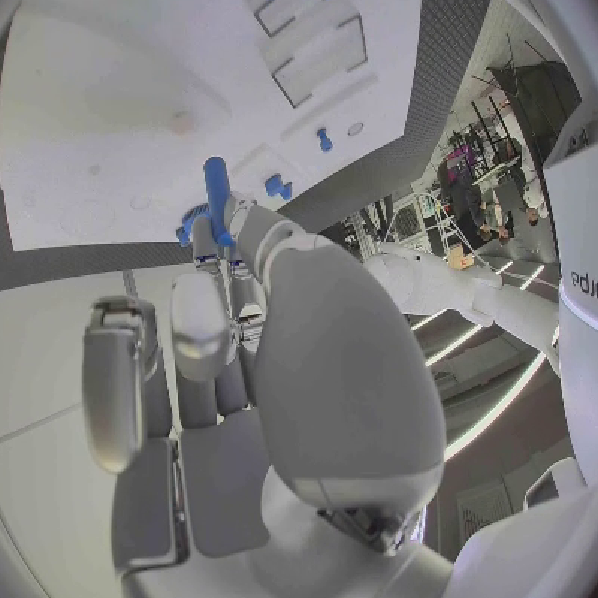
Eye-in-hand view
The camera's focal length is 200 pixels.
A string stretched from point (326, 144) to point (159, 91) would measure 16.3 cm.
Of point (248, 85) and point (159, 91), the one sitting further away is point (248, 85).
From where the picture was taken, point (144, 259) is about 29.1 cm away.
